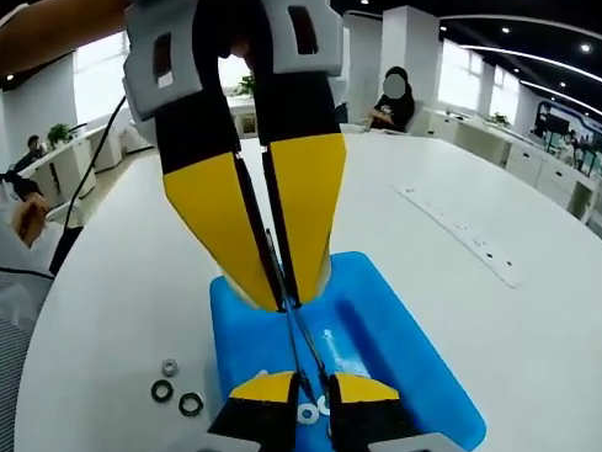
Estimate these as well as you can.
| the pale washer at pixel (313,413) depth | 13.6 centimeters |
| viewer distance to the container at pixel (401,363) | 14.8 centimeters |
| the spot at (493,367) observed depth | 15.3 centimeters |
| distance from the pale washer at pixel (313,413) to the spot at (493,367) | 15.9 centimeters |
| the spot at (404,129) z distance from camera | 213.0 centimeters |
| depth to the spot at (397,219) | 35.7 centimeters |
